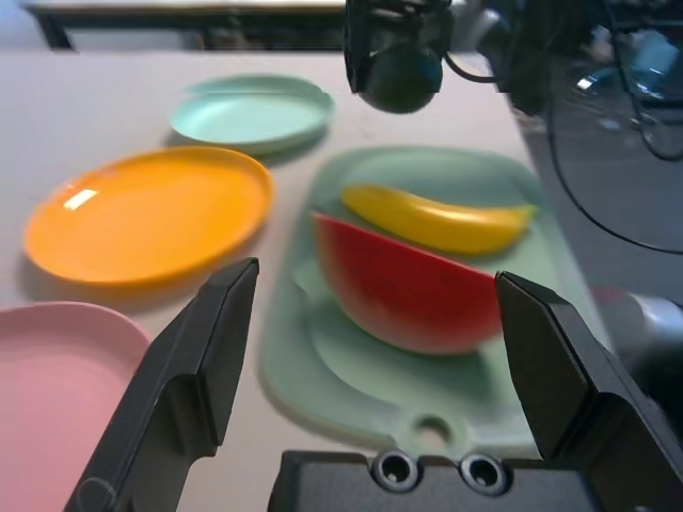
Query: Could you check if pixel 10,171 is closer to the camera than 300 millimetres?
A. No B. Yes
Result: A. No
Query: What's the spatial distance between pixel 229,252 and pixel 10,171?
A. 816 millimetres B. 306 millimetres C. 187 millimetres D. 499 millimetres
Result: B. 306 millimetres
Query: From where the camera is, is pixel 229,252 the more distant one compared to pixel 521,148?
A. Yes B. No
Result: B. No
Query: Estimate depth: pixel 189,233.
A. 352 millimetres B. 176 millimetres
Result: A. 352 millimetres
